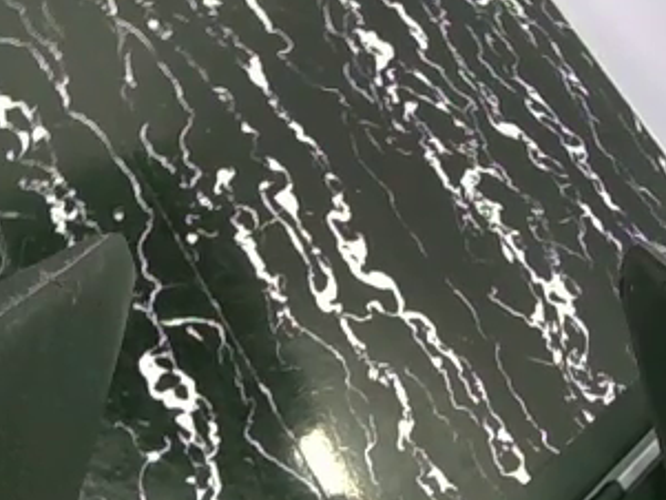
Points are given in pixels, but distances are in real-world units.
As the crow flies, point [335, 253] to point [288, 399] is 11.3 centimetres.
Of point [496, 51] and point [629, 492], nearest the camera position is point [629, 492].
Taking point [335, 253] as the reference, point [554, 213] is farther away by 12.1 centimetres.
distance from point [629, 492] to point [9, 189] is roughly 47.9 centimetres
